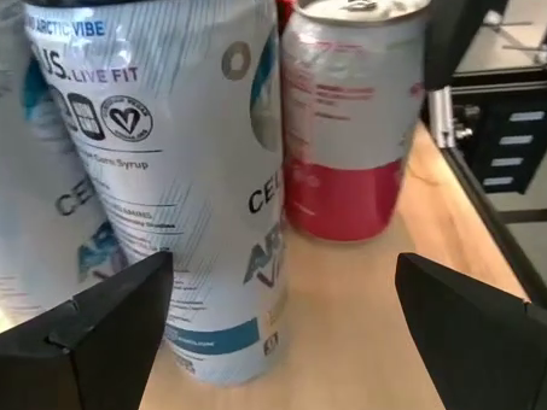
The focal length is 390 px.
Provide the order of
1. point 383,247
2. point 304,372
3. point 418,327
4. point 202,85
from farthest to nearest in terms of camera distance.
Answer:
1. point 383,247
2. point 304,372
3. point 418,327
4. point 202,85

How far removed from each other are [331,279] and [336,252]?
1.9 cm

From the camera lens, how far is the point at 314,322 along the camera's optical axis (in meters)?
0.190

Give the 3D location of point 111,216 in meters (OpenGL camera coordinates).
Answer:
(-0.046, -0.003, -0.108)

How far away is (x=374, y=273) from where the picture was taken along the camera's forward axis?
21.1 cm

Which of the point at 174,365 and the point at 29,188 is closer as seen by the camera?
the point at 29,188

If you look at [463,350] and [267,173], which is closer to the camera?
[463,350]

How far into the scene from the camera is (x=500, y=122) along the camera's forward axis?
0.625 metres

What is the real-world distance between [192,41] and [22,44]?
42 mm

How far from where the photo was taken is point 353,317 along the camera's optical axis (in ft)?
0.629

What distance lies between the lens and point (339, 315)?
7.59 inches

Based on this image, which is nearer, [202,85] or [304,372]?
[202,85]

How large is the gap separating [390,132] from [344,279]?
8.0 cm

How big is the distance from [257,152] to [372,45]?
0.081 metres

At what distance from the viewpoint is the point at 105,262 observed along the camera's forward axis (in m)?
0.124

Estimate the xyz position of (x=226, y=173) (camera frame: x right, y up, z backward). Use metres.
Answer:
(-0.011, 0.007, -0.091)

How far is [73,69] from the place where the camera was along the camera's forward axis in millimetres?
74

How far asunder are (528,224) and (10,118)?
1.843m

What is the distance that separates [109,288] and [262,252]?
50mm

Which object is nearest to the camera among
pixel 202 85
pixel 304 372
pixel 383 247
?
pixel 202 85

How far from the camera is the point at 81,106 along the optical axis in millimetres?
80

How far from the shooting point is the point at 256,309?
0.131 m

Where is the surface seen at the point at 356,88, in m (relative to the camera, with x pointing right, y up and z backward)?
(0.033, 0.046, -0.156)
